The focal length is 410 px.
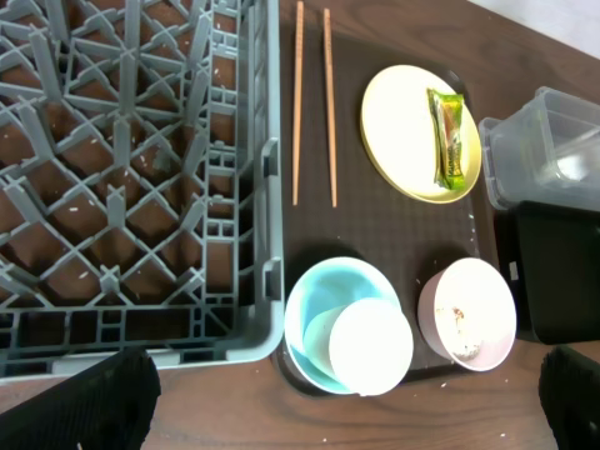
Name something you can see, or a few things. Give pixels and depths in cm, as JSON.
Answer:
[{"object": "small white cup", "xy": [370, 348], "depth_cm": 32.1}]

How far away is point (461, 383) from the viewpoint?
1.482 ft

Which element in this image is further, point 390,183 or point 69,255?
point 390,183

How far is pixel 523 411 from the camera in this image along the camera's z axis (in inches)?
18.70

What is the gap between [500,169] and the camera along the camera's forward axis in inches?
21.62

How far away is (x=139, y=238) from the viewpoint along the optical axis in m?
0.36

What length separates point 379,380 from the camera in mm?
319

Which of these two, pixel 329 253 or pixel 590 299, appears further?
pixel 590 299

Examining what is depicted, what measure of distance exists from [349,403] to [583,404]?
35.2 centimetres

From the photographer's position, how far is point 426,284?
448 millimetres

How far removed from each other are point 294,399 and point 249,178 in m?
0.21

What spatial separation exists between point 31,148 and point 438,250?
1.358 feet

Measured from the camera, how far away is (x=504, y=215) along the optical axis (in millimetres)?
525

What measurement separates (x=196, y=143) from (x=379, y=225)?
22.4cm

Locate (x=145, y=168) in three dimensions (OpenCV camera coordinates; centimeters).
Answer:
(-13.4, -5.0, 37.1)

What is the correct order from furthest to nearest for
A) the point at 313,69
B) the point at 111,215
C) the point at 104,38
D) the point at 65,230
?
the point at 313,69 → the point at 104,38 → the point at 65,230 → the point at 111,215

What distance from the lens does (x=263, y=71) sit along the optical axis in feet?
1.16

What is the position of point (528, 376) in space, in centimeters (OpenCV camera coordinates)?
(29.4, 19.6, 49.1)
